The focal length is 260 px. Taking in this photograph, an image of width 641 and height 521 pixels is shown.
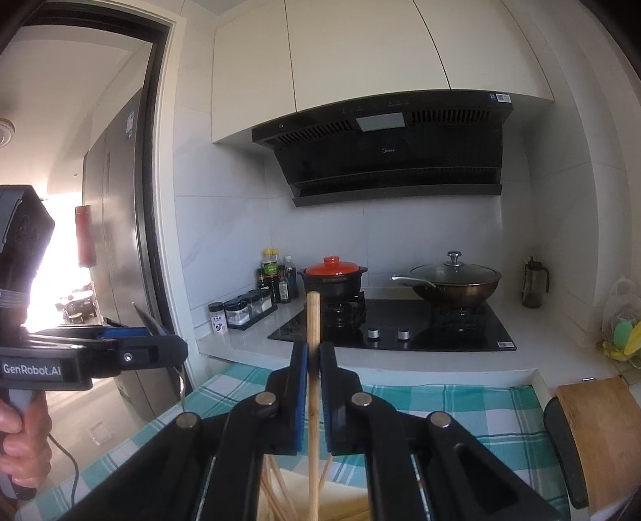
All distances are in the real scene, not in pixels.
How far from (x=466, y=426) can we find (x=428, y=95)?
33.20 inches

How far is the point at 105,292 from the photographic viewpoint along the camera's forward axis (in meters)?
1.022

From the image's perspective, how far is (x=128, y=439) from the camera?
343 mm

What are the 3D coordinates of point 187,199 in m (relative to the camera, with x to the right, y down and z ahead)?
(-0.456, -0.219, 0.782)

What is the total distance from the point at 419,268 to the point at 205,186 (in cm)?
81.5

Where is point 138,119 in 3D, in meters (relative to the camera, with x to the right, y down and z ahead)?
(-0.675, -0.553, 0.672)

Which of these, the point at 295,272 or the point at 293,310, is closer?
the point at 293,310

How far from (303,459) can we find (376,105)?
0.900 metres

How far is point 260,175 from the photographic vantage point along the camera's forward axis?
1.201 meters

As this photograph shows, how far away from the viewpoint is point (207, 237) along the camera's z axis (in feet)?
2.872

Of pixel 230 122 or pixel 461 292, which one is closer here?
pixel 461 292

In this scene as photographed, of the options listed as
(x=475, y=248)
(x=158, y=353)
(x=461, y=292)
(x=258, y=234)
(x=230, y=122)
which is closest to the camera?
(x=158, y=353)

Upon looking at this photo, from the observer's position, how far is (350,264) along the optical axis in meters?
0.907

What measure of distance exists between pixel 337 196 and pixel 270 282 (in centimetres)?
48.2

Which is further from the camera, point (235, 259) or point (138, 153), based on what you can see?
point (235, 259)

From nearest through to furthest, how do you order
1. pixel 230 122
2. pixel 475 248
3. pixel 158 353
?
pixel 158 353, pixel 230 122, pixel 475 248

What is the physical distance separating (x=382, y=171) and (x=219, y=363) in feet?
2.988

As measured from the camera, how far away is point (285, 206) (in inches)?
48.56

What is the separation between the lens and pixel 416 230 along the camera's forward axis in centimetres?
102.4

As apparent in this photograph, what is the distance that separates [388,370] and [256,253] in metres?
0.818

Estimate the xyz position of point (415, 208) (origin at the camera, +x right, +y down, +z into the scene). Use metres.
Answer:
(0.399, -0.224, 1.010)

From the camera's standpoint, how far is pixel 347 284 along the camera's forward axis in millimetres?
849

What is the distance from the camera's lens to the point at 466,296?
2.077ft
